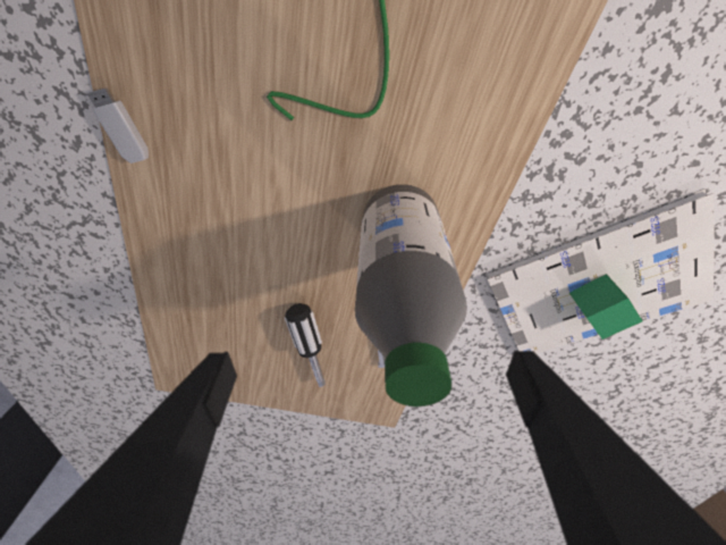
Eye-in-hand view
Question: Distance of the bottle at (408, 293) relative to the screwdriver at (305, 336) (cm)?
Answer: around 18.8 cm

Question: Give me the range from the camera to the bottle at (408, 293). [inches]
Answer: around 6.8 in

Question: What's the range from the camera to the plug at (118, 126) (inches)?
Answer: around 9.6 in

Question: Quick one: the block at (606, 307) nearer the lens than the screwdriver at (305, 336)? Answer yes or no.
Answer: yes

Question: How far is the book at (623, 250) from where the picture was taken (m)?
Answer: around 0.288 m

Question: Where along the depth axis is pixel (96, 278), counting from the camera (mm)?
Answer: around 339 mm

